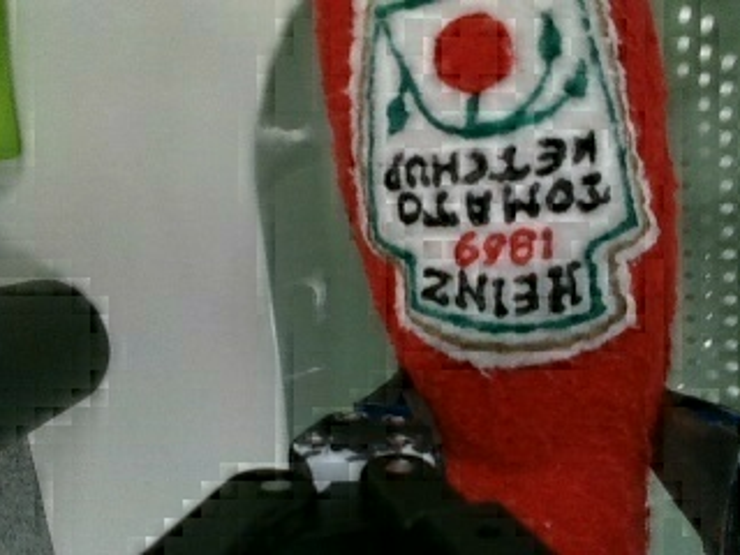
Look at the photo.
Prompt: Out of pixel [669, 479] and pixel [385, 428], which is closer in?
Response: It looks like pixel [385, 428] is nearer.

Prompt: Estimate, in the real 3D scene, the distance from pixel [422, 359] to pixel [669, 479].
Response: It's about 6.8 centimetres.

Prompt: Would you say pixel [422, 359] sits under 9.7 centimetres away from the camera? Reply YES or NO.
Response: NO.

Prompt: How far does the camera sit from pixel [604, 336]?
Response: Estimated at 18.4 centimetres.

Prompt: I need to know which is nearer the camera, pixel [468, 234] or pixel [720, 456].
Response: Pixel [720, 456] is closer.

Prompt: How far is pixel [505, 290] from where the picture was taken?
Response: Roughly 18.4 centimetres from the viewpoint.

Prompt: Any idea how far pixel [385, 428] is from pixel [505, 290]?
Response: My estimate is 7.0 centimetres.

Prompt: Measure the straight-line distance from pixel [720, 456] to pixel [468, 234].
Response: It's about 8.0 centimetres.

